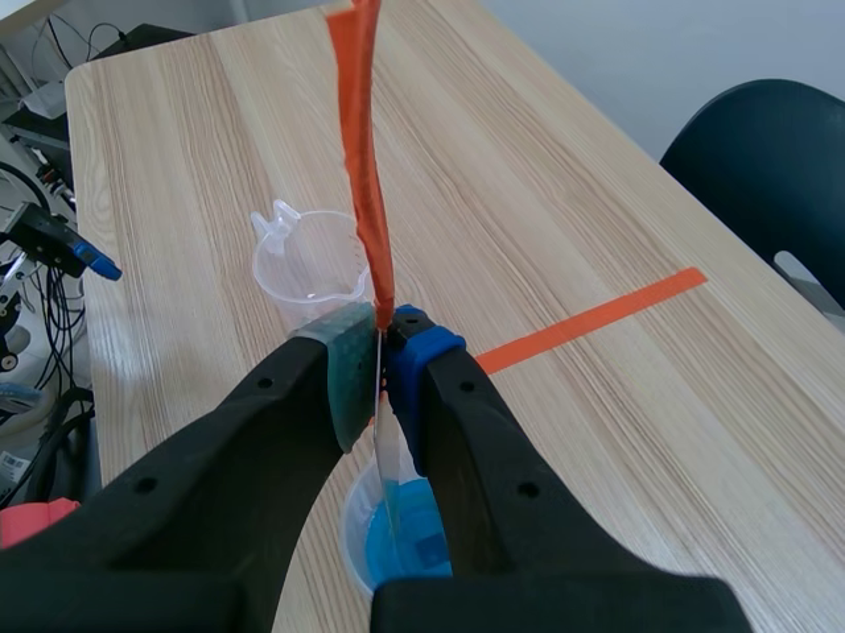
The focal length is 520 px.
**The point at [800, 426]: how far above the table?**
It's 0.0 centimetres up.

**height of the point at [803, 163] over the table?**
It's 3.1 centimetres up.

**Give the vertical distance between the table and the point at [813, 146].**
Its height is 4.4 centimetres.

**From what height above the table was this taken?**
The camera is at 38.4 centimetres.

